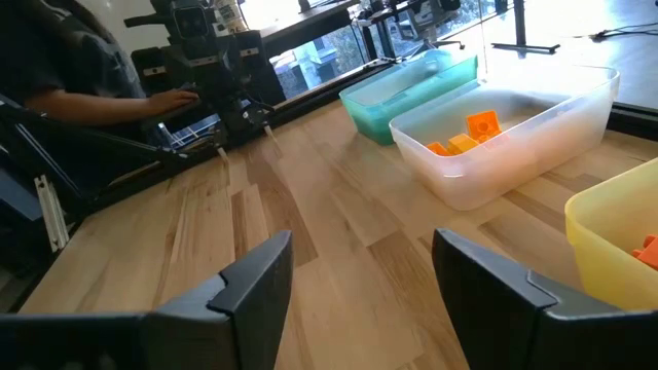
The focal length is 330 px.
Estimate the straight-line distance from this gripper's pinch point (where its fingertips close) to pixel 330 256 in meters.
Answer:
0.227

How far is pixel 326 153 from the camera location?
53.1 centimetres

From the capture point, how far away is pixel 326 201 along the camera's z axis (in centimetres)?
41.3

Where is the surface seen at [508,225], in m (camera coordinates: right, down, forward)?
(0.148, 0.034, 0.284)

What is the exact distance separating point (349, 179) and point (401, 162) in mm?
71

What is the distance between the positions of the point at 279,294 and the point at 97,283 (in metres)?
0.480

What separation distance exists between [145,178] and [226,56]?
34.2cm

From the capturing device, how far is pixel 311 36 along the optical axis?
106.1 cm

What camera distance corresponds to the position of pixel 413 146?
32.5cm

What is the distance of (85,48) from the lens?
711 mm

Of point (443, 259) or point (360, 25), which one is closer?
point (443, 259)

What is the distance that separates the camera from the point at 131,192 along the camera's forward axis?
69.5 cm

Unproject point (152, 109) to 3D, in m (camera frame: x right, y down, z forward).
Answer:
(-0.400, -0.168, 0.724)

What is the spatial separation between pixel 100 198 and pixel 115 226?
5.91 inches

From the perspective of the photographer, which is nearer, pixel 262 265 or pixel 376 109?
pixel 262 265

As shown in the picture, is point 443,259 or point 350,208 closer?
point 443,259

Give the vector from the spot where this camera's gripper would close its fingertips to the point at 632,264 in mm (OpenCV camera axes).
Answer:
(129, 18, 46)

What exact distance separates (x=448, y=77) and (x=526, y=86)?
0.102 m

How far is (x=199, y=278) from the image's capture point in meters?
0.373

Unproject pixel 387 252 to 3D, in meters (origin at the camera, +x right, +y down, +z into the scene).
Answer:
(0.047, 0.061, 0.308)

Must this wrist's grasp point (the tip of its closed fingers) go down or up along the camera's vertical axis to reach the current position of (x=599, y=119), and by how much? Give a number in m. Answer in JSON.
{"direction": "up", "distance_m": 0.081}

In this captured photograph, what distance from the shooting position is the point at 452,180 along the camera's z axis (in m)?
0.291

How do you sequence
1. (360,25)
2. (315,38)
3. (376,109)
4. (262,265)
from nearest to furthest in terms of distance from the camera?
(262,265), (376,109), (315,38), (360,25)

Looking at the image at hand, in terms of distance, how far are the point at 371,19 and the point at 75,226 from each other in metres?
2.166

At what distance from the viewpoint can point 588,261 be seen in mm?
191

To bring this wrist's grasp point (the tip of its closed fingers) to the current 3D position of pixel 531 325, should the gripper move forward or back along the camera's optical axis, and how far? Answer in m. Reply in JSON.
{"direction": "back", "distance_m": 0.048}

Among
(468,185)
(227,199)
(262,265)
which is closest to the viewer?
(262,265)
